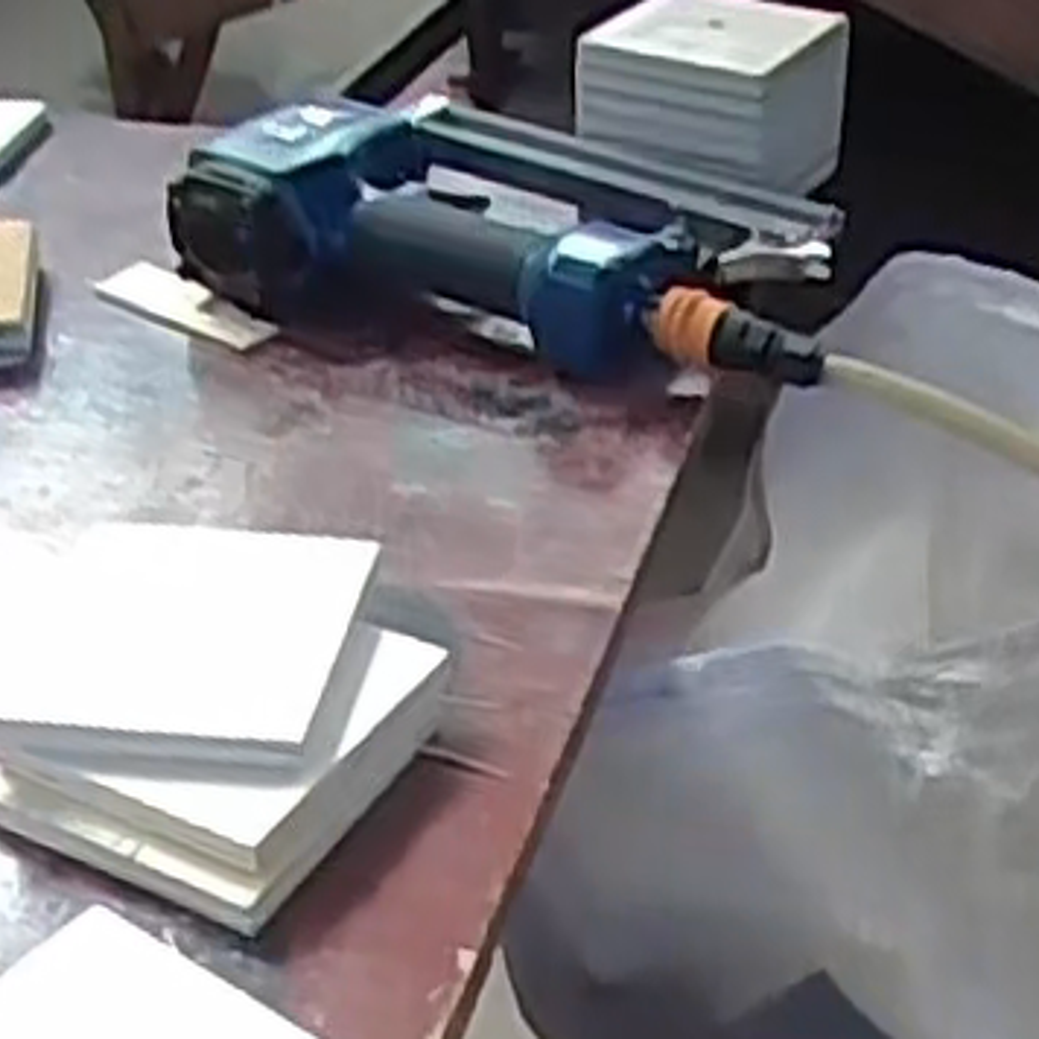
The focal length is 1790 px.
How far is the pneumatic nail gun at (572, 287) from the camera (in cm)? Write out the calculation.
Edge pixels: (190, 152), (822, 279)
True size ≈ 26.0 cm
Size in pixels = √((822 - 190)² + (279 - 152)²) = 645 px
Distance = focal length · true size / size in pixels = 1790 · 26.0 / 645 = 72.2 cm
